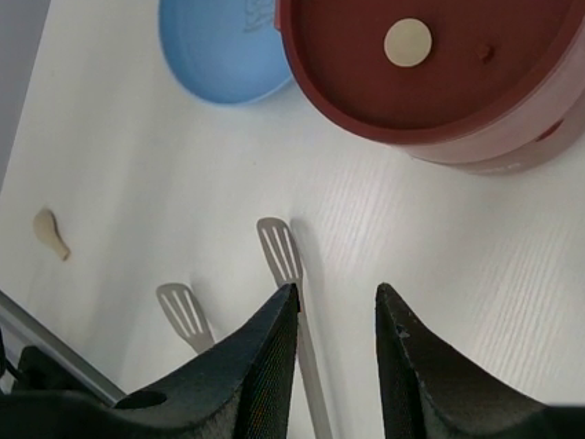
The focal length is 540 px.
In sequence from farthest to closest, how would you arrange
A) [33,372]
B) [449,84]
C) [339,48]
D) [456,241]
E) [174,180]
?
[33,372]
[174,180]
[456,241]
[339,48]
[449,84]

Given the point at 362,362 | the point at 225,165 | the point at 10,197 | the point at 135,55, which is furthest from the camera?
the point at 10,197

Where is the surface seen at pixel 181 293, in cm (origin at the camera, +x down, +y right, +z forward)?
(6.9, -10.2, 51.1)

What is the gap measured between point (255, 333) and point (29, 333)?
2.075 ft

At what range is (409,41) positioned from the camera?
23.2cm

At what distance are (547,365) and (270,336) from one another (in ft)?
0.992

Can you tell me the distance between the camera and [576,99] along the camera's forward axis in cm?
24.8

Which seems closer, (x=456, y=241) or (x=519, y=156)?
(x=519, y=156)

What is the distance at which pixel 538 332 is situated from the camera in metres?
0.345

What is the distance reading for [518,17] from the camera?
21.2 centimetres

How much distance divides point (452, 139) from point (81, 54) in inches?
20.98

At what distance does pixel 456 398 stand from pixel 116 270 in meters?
0.551

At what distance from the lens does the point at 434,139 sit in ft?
0.730

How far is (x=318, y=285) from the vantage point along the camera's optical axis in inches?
17.45

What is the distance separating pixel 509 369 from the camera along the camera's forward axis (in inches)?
13.97

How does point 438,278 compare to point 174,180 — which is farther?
point 174,180

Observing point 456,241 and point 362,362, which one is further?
point 362,362

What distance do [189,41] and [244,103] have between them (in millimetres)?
110

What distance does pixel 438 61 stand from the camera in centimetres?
23.0

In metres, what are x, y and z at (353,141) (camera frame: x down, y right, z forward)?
(-0.063, 0.049, 0.431)

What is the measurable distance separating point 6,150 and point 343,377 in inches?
23.33

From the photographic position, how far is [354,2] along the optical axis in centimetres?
25.5

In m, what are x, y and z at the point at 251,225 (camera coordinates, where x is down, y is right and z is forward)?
(0.005, -0.035, 0.485)
